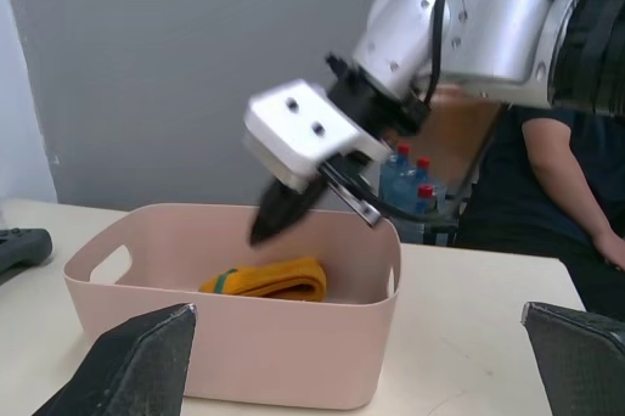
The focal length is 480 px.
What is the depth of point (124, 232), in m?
0.422
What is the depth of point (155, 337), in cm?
7.8
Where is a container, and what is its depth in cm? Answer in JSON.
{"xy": [174, 260], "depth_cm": 46.8}
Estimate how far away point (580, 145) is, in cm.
104.6
